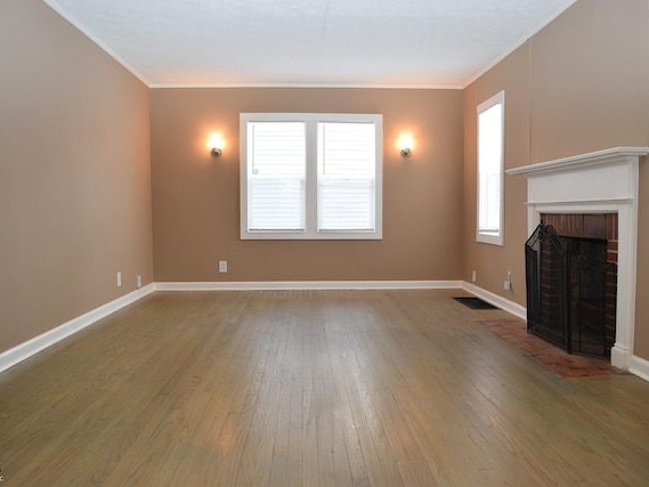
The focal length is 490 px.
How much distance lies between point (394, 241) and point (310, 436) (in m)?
4.58

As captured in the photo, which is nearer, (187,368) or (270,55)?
(187,368)

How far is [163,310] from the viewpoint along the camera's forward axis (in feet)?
17.6

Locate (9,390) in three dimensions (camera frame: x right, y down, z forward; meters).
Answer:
(-1.86, 0.87, 2.96)

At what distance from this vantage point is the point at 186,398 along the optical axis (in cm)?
282

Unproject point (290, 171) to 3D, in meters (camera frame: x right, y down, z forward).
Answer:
(-0.45, -0.96, 6.58)

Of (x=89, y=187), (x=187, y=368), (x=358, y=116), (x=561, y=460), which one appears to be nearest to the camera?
(x=561, y=460)

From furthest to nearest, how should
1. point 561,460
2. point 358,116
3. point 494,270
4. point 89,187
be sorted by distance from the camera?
point 358,116 > point 494,270 > point 89,187 > point 561,460

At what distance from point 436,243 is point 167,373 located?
4387mm

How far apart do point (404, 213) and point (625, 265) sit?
363 centimetres

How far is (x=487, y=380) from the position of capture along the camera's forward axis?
3.09 meters

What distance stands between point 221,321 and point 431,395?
2.56 m

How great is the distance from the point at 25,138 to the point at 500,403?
3.67 meters

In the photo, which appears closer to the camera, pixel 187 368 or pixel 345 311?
pixel 187 368

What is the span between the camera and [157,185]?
6.58m

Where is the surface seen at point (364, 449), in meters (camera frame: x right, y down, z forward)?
(0.18, 0.91, 2.19)

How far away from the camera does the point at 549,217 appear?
426cm

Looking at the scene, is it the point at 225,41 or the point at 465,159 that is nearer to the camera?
the point at 225,41

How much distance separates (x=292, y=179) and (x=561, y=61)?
3520mm

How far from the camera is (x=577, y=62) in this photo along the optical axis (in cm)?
388

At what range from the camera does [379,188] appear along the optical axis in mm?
6621

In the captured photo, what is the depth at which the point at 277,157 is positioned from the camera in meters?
6.59

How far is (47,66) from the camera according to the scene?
3.95 meters
